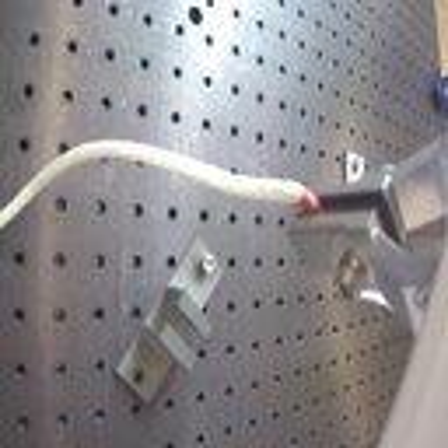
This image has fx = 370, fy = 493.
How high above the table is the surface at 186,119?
Its height is 0.0 in.
